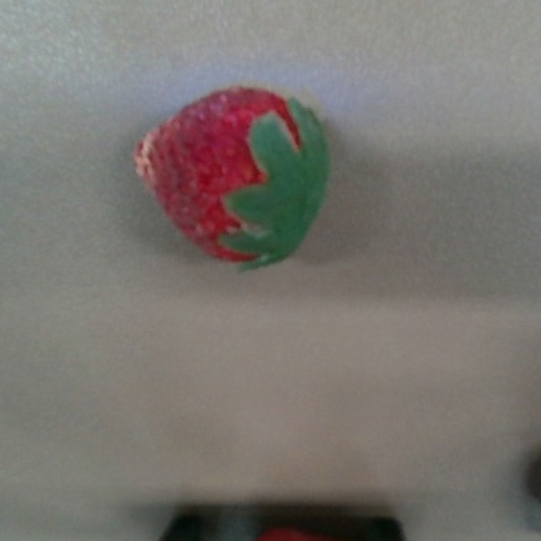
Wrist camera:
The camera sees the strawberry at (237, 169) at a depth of 92 mm.
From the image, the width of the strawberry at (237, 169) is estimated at 31 mm.
